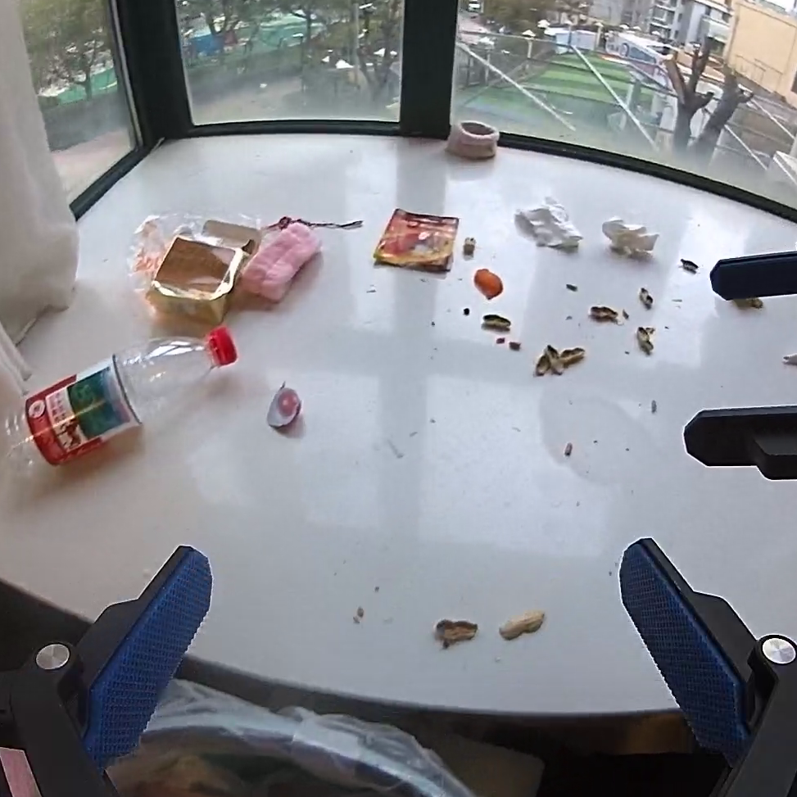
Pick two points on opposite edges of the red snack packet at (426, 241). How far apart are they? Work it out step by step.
Real size ~ 8.3 cm
Opposite edges: (382, 235), (454, 246)
Size in pixels = sqrt((454 - 382)**2 + (246 - 235)**2) = 73 px
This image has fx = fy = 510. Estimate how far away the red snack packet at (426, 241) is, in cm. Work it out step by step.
Depth = focal length * real size / size in pixels = 510 * 8.3 / 73 = 58.0 cm
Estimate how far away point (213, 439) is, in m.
0.379
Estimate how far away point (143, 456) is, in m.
0.365
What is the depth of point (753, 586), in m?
0.309
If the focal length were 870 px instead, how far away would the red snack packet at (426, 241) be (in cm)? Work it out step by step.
Depth = focal length * real size / size in pixels = 870 * 8.3 / 73 = 98.9 cm
